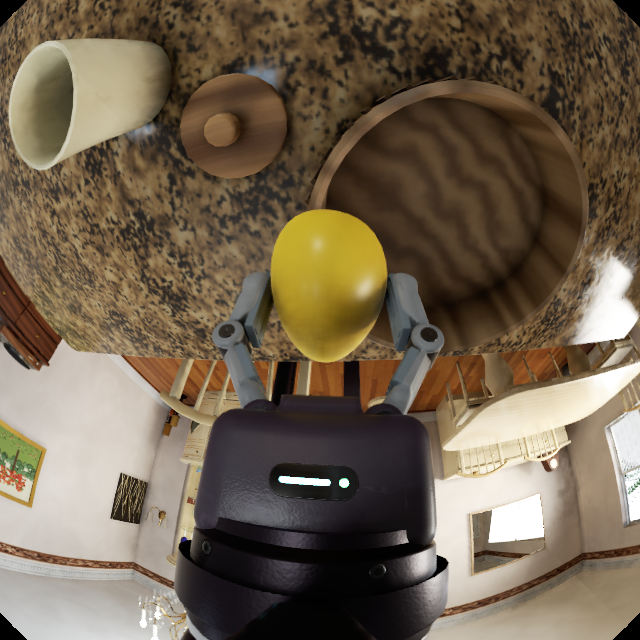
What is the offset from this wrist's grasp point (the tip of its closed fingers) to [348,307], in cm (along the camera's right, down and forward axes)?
(0.6, 0.8, -2.6)

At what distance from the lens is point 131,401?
7.951 feet

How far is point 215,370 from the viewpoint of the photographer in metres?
2.353

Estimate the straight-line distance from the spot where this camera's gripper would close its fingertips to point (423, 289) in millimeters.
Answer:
227

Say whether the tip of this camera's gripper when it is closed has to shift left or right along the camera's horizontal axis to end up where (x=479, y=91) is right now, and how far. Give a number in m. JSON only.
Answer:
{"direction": "right", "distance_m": 0.095}

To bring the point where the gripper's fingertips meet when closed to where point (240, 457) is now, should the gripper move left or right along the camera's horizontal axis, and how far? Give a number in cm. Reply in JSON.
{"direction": "left", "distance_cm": 2.2}

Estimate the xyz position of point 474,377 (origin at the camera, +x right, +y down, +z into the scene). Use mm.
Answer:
(1530, 570, 2237)

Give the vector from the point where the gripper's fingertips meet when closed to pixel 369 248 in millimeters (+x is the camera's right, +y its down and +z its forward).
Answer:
(14, -14, -25)

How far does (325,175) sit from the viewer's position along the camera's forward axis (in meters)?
0.154

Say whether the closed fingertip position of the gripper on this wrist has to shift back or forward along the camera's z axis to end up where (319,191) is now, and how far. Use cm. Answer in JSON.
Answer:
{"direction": "forward", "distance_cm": 4.3}

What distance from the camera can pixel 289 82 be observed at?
0.517 feet

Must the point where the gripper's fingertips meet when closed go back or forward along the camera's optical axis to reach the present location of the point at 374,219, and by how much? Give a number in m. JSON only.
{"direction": "forward", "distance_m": 0.126}

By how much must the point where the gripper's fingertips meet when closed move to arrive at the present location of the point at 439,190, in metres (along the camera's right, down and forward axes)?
(0.111, -0.113, 0.094)

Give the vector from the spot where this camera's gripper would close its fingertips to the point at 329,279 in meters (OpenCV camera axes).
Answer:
(-0.001, -0.001, -0.031)

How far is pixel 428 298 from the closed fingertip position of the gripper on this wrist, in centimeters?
24.0

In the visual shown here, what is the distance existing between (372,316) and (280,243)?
0.048m

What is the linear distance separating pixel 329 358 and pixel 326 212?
6.2 cm

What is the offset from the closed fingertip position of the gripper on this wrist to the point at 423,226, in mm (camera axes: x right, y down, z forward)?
(103, -84, 125)

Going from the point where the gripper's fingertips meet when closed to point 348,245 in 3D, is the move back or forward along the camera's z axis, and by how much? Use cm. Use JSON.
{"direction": "back", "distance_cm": 3.0}

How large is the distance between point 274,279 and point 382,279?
0.044m
